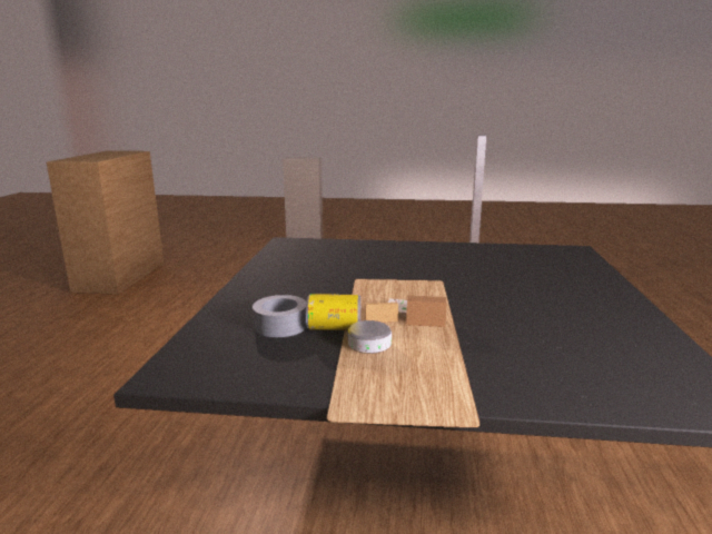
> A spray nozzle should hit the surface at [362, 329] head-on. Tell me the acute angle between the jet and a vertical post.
1°
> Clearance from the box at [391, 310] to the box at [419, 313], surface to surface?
19 millimetres
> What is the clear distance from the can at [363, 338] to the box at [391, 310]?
60 millimetres
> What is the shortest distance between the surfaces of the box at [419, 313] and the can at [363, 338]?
79 millimetres
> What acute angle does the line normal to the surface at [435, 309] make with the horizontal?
0°
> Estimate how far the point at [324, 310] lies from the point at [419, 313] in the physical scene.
205 millimetres
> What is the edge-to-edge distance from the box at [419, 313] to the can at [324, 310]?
97 millimetres
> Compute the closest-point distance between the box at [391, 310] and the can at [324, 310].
10 millimetres
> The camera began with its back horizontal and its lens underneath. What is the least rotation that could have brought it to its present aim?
72°
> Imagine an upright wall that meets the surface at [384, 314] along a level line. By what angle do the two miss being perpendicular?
90°
